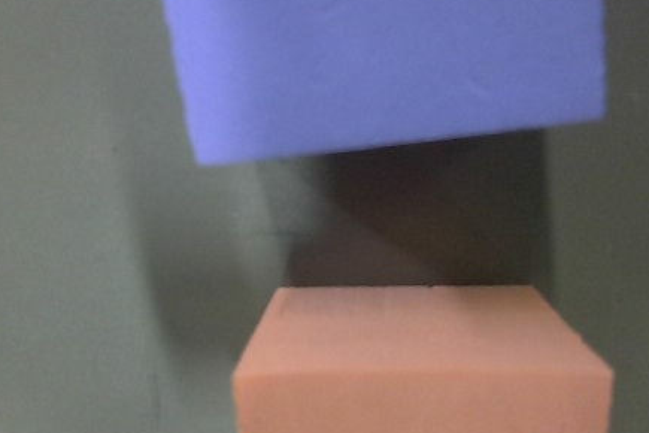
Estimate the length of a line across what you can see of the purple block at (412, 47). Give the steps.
Real size ≈ 6.0 cm
Opposite edges: (173, 47), (603, 47)
Size in the image = 603 − 173 = 430 px
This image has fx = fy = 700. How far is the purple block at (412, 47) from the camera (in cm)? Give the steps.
Depth = focal length × real size ÷ size in the image = 700 × 6.0 ÷ 430 = 9.8 cm
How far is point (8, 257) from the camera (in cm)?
16.7
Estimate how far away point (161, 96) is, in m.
0.16
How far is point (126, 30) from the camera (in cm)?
15.4
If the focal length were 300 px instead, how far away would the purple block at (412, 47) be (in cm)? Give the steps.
Depth = focal length × real size ÷ size in the image = 300 × 6.0 ÷ 430 = 4.2 cm
